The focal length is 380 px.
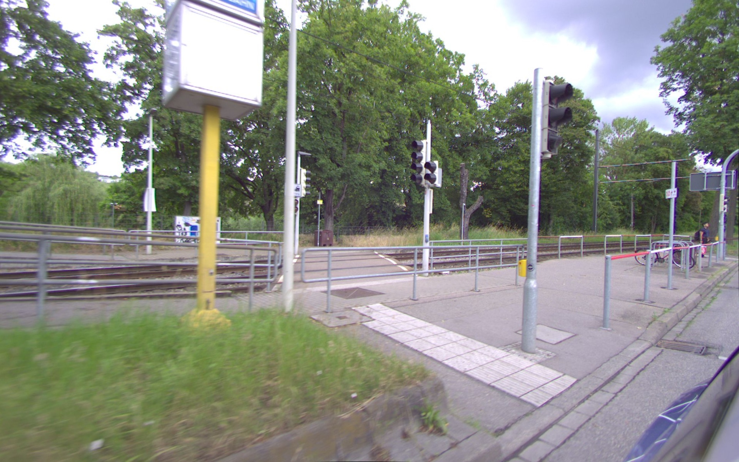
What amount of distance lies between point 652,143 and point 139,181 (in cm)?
6068

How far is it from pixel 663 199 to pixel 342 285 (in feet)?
193

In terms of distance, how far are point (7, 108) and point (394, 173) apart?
19.6m

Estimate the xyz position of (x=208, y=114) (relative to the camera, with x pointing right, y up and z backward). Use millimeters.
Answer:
(-1590, 1097, -3889)

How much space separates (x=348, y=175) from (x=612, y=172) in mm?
48711

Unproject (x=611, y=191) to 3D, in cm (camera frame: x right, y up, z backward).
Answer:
(3196, 432, -4938)

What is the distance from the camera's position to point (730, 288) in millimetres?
10051

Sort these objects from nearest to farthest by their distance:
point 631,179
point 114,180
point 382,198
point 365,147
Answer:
point 365,147 → point 382,198 → point 114,180 → point 631,179

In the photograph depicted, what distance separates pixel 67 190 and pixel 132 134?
128 ft

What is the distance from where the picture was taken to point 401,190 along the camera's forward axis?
87.9ft

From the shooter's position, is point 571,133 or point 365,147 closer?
point 365,147

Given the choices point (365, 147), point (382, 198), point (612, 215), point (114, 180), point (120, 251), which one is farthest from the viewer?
point (612, 215)

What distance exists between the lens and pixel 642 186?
4847 centimetres

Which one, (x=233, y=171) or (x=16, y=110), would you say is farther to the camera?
(x=233, y=171)

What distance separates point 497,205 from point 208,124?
101ft

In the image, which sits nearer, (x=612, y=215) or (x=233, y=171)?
(x=233, y=171)

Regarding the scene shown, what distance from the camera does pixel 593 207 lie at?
138ft

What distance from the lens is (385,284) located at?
837 cm

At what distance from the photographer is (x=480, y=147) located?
1279 inches

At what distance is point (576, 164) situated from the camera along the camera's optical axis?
3530 centimetres

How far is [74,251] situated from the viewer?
14.6 meters

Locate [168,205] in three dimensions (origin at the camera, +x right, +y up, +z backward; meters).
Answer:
(-9.86, 1.03, -19.22)

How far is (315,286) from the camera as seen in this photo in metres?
7.90
